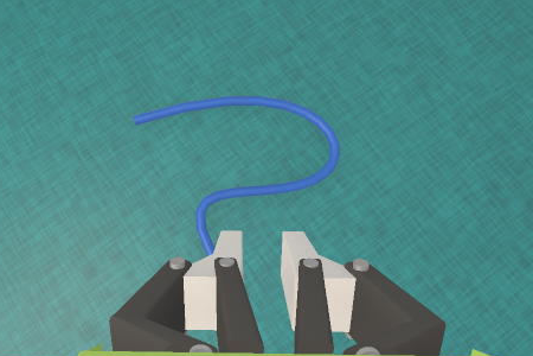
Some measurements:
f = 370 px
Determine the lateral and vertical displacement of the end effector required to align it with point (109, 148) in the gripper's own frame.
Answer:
left 0.094 metres, then up 0.014 metres
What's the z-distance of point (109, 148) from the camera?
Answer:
0.245 metres
